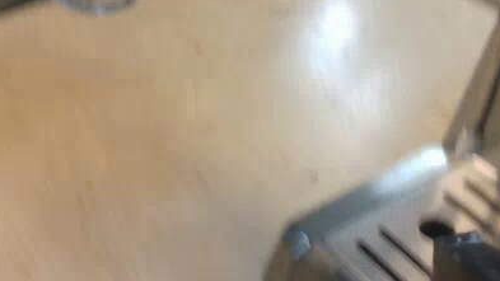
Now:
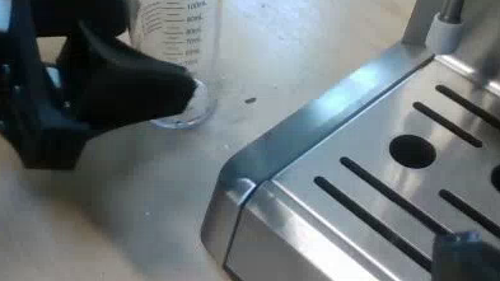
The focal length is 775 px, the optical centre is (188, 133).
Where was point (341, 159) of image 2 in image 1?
[381, 230]
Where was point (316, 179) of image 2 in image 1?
[359, 242]
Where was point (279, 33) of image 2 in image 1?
[344, 124]
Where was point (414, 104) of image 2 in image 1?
[444, 194]
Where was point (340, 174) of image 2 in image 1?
[379, 241]
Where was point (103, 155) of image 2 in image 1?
[190, 204]
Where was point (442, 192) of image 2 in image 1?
hidden
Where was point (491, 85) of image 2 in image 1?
out of view
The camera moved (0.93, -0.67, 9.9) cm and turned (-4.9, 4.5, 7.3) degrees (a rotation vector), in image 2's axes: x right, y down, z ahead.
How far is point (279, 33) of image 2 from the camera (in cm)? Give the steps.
Match in image 1: (344, 124)
Lens distortion: small
Corrected for the turn = (344, 124) rotated by (4.9, -4.5, -7.3) degrees = (276, 42)
Parallax in y = 42 - 33 = 9 px, too small to triangulate
Estimated depth ~ 46.0 cm
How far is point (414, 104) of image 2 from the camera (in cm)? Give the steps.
Match in image 1: (444, 194)
Lens distortion: small
Corrected for the turn = (444, 194) rotated by (4.9, -4.5, -7.3) degrees = (379, 99)
Parallax in x = 379 - 414 = -35 px
Pixels from centre = 379 - 188 = 191 px
Depth = (focal length * move right - pixels from centre * move ahead) / parallax = (775 * 0.93 - 191 * 9.9) / (-35) = (720.75 - 1890.9) / (-35) = -1170.15 / (-35) = 33.4 cm
